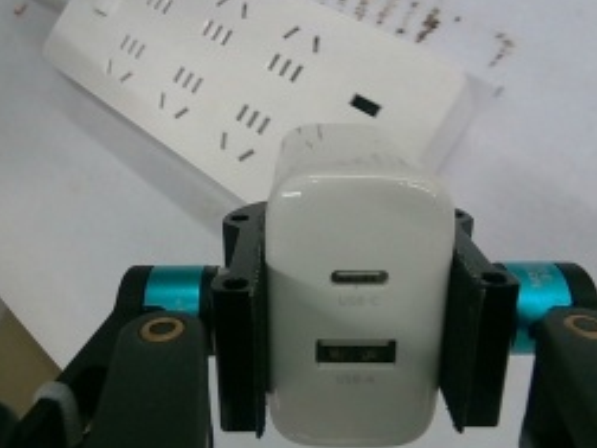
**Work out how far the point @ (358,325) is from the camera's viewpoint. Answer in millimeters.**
87 millimeters

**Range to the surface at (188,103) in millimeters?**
230 millimeters

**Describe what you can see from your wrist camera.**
A black gripper with teal metallic parts is holding a white charger that has a USB-C port and a USB-A port facing the camera. Behind it, a white power strip with several sockets lies on a white surface. There are some brownish marks on the surface near the top, and a brown area shows at the lower left edge.

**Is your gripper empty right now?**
No, it's holding a white charger.

